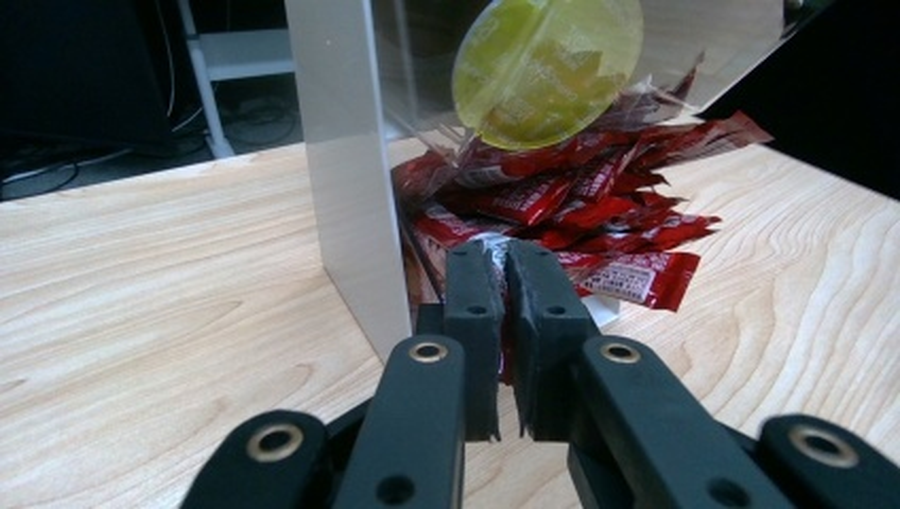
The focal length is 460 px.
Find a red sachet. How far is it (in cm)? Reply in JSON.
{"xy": [646, 278], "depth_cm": 16.4}
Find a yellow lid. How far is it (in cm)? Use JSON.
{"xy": [548, 54], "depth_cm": 11.6}
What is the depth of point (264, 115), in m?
1.876
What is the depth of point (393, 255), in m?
0.177
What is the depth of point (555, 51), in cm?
11.7
